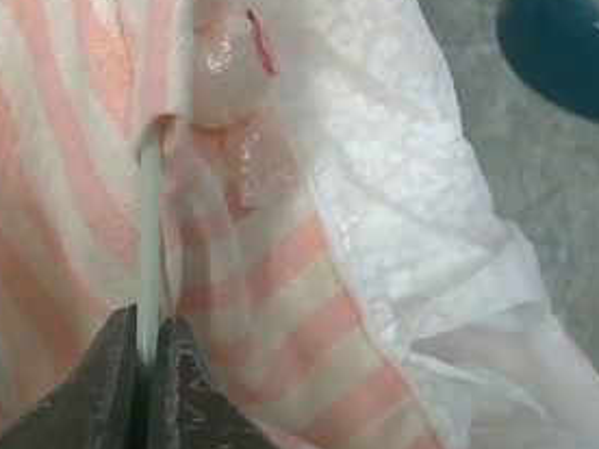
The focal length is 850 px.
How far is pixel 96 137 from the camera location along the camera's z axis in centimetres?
15.8

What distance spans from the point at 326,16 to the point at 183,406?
11.7cm

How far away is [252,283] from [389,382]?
3.5 centimetres

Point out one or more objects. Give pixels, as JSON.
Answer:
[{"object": "pole", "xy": [153, 217]}]

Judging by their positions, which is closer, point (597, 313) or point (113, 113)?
point (113, 113)

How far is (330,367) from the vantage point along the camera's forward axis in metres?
0.180

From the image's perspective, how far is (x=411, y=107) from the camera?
0.635 feet

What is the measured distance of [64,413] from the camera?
95 millimetres

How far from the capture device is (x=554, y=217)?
0.524 meters

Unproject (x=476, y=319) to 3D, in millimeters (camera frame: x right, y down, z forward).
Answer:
(37, 20, 186)

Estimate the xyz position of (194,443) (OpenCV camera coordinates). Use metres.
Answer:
(-0.011, 0.023, 0.088)

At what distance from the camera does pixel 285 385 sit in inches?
7.15

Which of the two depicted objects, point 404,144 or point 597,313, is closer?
point 404,144

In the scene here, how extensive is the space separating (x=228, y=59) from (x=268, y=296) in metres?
0.050

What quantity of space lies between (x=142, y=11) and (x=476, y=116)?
439 millimetres

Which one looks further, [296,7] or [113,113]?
[296,7]

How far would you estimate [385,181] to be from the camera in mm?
189

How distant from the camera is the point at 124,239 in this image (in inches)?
6.15
